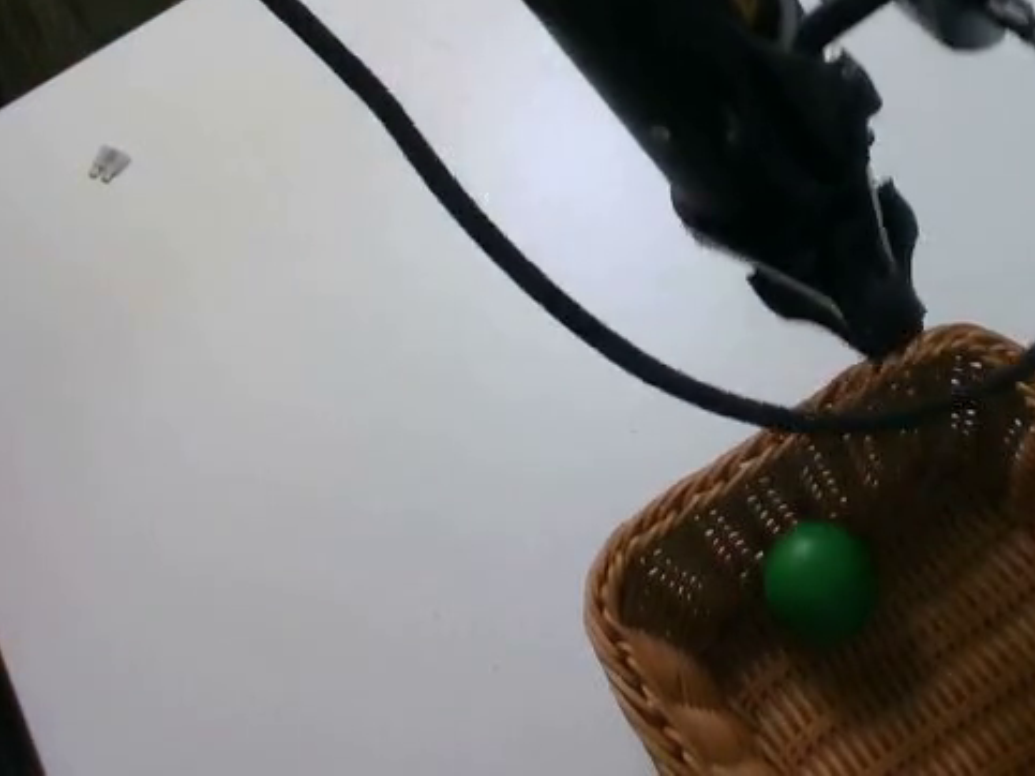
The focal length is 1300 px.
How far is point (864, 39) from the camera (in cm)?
66.4
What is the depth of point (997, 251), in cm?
58.9
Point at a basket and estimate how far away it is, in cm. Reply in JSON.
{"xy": [678, 627], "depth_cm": 50.5}
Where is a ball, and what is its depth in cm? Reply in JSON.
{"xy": [815, 577], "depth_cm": 50.0}
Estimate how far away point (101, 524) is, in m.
0.60
